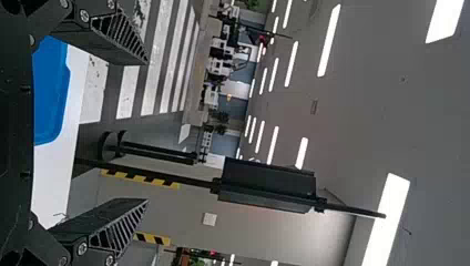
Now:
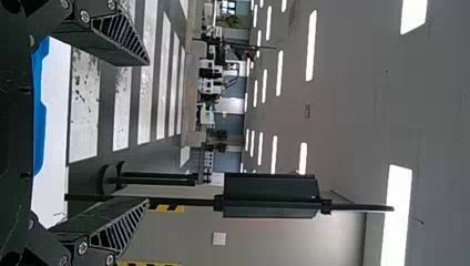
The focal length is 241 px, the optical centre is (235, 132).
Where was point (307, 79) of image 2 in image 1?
[319, 74]
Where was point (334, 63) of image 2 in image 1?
[349, 63]
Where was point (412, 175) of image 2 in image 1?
[410, 187]
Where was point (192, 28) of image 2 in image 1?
[209, 4]
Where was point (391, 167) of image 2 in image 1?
[390, 176]
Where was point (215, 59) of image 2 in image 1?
[228, 40]
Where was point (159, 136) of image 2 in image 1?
[162, 110]
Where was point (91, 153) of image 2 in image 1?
[94, 118]
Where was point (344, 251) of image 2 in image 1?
[328, 248]
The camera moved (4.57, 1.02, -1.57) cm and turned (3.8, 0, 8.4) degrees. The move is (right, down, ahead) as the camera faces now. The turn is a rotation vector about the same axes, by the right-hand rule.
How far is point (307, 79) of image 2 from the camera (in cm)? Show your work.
In image 1: (319, 74)
Lens distortion: small
Without the rotation = (319, 74) rotated by (-3.8, 0, -8.4) degrees = (310, 79)
Parallax in x = 310 − 307 = 3 px, too small to triangulate
Depth ≈ 462.0 cm
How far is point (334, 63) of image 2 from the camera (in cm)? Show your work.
In image 1: (349, 63)
Lens distortion: small
Without the rotation = (349, 63) rotated by (-3.8, 0, -8.4) degrees = (337, 64)
Parallax in x = 337 − 334 = 3 px, too small to triangulate
Depth ≈ 355.2 cm
